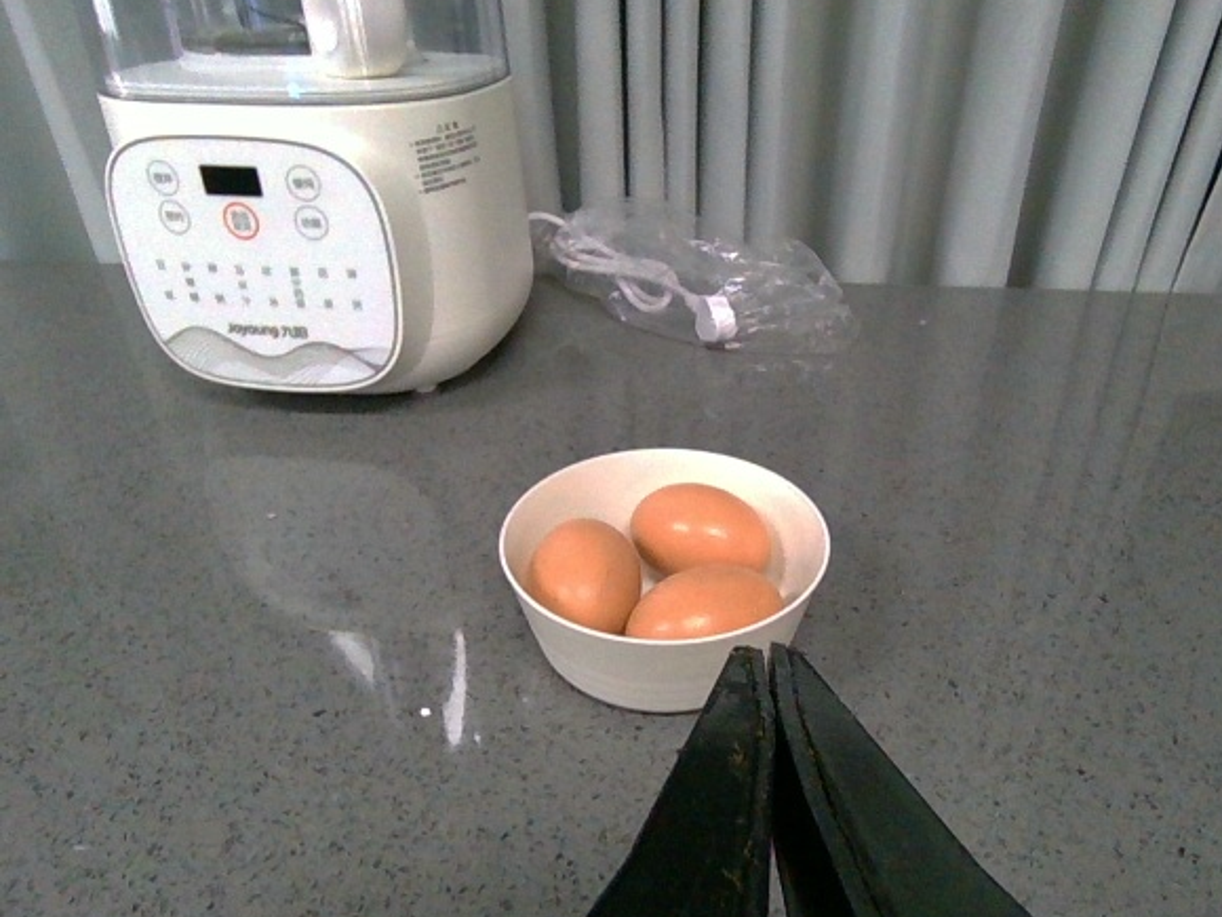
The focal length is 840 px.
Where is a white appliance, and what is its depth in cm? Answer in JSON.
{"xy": [317, 178], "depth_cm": 39.9}
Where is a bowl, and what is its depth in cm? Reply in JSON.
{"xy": [639, 673], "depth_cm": 26.9}
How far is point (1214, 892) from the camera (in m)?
0.238
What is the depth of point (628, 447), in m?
0.456
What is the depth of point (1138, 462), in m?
0.447
